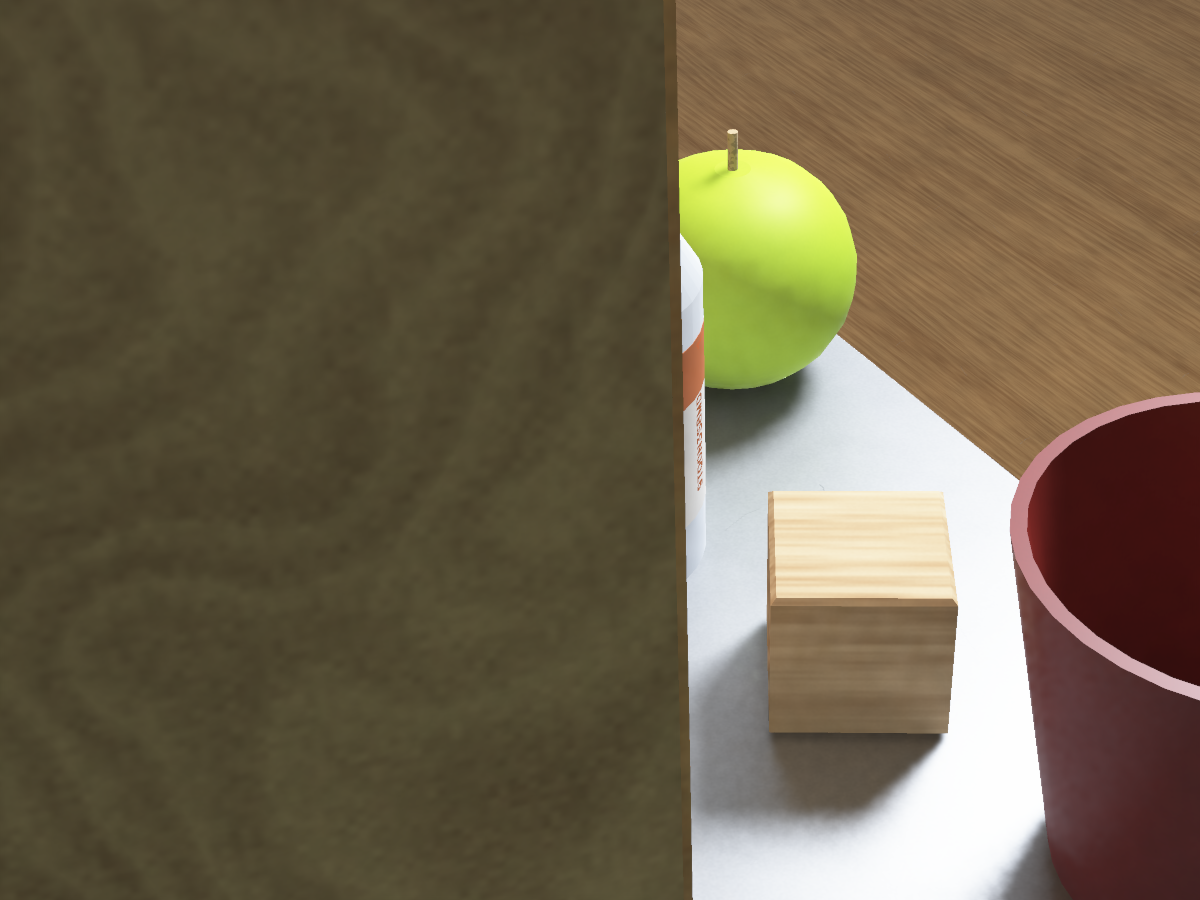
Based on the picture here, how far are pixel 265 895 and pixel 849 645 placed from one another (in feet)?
0.539

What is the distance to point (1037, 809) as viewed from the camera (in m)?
0.412

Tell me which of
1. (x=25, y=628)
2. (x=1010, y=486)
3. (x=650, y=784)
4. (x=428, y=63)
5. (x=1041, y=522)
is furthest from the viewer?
(x=1010, y=486)

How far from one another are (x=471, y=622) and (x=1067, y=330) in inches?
61.48

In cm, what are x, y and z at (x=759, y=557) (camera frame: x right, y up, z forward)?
(3.7, -2.5, 47.9)

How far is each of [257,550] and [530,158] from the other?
5.9 centimetres

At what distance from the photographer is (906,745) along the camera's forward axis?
0.428 m

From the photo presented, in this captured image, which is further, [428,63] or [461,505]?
[461,505]

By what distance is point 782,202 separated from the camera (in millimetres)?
502

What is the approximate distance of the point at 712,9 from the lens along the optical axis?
231.0 centimetres

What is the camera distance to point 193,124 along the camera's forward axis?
0.217m

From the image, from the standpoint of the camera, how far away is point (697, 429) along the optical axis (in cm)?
45.5

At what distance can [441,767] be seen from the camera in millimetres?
280

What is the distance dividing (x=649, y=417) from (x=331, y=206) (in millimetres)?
51

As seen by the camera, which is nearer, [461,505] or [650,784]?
[461,505]

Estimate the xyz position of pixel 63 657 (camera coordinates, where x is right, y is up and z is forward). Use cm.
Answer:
(-6.5, -2.5, 25.1)

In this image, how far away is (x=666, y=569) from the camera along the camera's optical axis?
272mm
